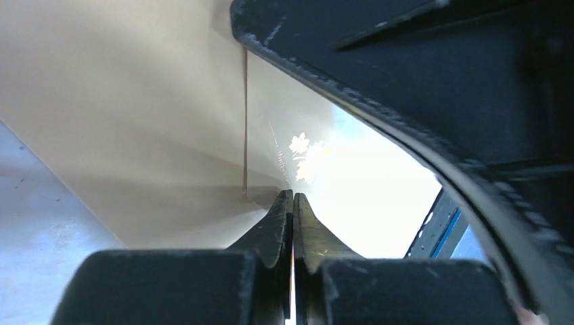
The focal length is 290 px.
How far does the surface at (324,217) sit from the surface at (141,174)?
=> I get 4.4 inches.
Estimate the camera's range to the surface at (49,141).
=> It's roughly 3.3 inches from the lens.
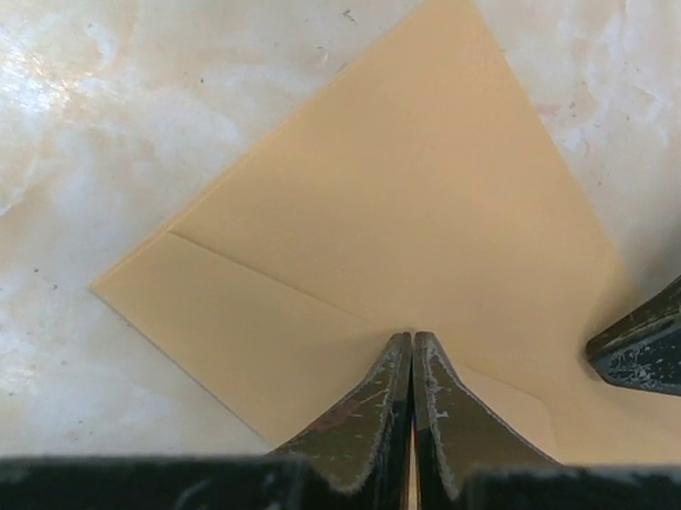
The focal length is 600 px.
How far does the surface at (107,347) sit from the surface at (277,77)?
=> I get 2.6 inches.
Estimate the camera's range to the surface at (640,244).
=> It's roughly 7.2 inches from the lens.
